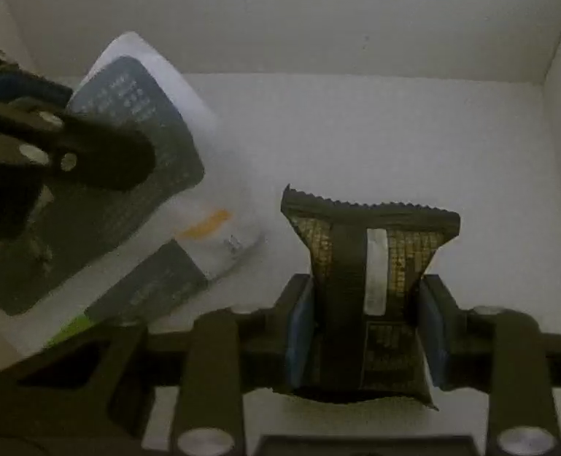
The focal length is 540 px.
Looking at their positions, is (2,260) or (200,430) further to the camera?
(2,260)

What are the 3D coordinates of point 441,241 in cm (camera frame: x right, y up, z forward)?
(4.6, -0.4, 15.0)

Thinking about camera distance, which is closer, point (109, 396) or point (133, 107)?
point (109, 396)

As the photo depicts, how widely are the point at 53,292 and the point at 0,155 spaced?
10.6 cm

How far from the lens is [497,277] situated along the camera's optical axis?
7.98 inches

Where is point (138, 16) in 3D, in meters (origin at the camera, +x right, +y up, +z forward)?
(-0.070, 0.097, 0.237)

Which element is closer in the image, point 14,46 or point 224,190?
point 224,190

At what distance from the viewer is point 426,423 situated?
0.578ft

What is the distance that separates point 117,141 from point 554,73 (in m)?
0.201

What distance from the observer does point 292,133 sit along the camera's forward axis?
9.59 inches

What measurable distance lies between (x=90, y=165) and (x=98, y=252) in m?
0.052

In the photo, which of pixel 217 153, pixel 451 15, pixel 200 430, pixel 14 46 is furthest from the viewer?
pixel 14 46

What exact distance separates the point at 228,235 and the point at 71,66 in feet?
0.476

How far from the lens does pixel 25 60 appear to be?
0.256 metres

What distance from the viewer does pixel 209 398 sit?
0.229 feet

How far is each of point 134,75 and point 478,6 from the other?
150 mm

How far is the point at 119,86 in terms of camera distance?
16.0cm

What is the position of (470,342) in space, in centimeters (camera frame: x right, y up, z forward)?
(3.6, -2.3, 9.9)

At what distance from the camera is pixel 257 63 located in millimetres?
258

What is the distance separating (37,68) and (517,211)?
0.254 m

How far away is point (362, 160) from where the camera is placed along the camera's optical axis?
0.766 feet

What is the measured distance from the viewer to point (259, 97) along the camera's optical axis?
0.255 metres

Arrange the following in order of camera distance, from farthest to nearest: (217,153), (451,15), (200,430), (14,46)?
(14,46)
(451,15)
(217,153)
(200,430)
